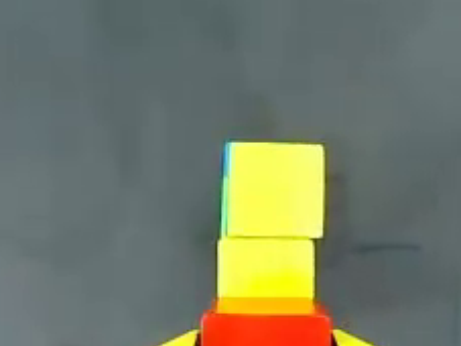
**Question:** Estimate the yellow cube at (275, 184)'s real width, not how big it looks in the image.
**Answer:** 3.1 cm

